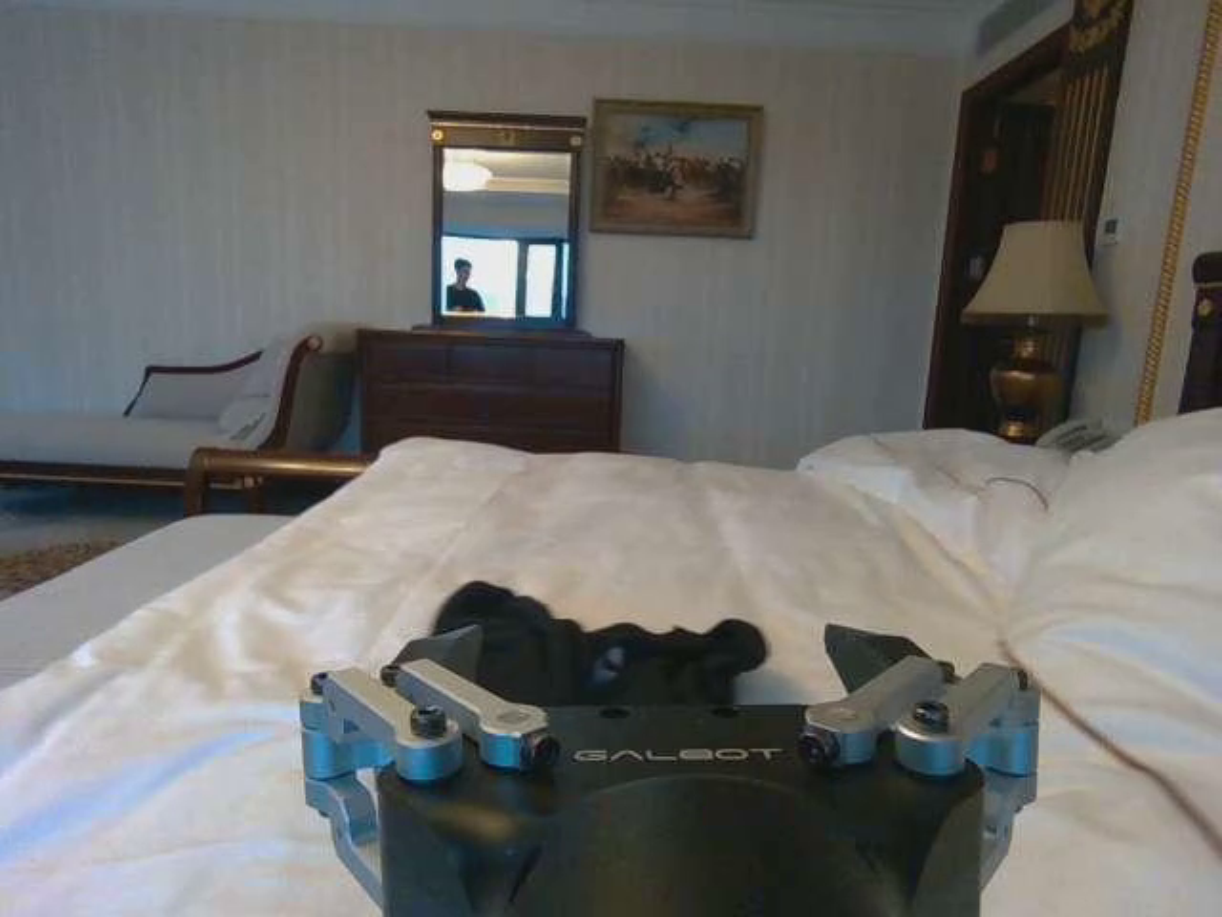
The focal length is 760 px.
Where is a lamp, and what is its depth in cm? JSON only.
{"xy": [1037, 287], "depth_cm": 234.6}
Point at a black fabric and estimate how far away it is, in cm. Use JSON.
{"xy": [541, 660], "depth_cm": 56.4}
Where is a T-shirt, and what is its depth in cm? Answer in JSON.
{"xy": [461, 300], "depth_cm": 368.1}
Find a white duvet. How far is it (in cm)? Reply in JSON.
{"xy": [149, 753], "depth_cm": 52.6}
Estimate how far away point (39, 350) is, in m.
3.724
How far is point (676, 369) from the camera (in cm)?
378.6
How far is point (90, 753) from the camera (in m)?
0.525
